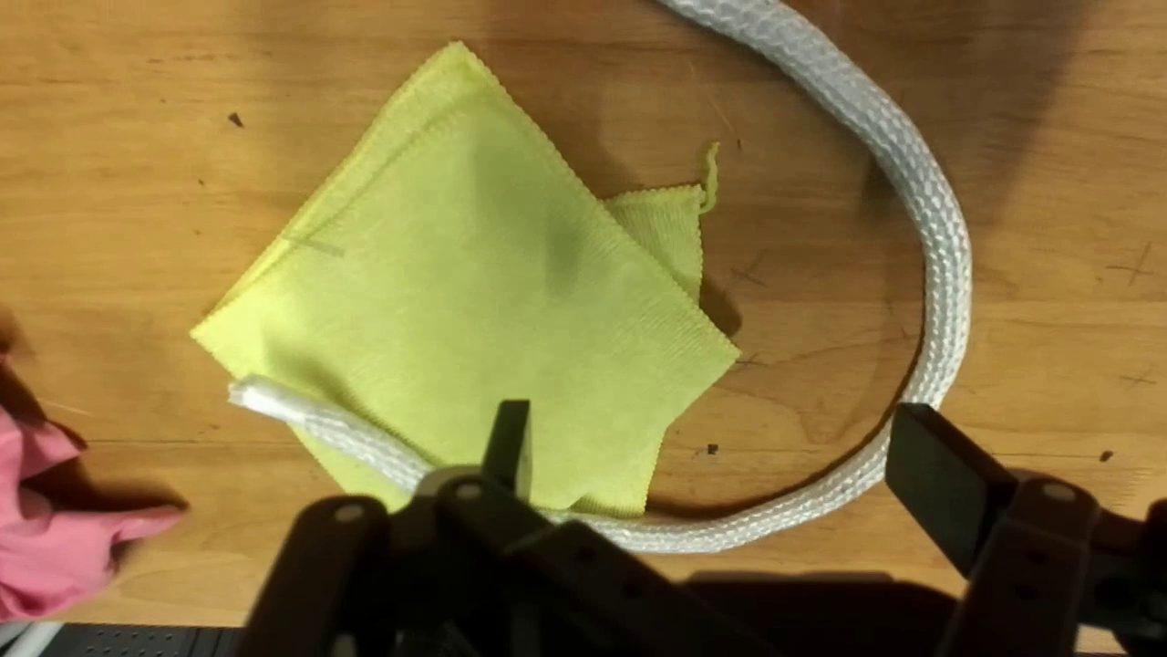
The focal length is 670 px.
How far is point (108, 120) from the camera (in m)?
0.212
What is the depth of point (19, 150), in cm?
22.0
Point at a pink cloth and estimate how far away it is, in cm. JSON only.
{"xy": [58, 541], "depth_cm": 30.1}
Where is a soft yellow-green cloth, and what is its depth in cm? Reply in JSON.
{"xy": [456, 290], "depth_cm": 21.2}
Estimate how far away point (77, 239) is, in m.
0.238
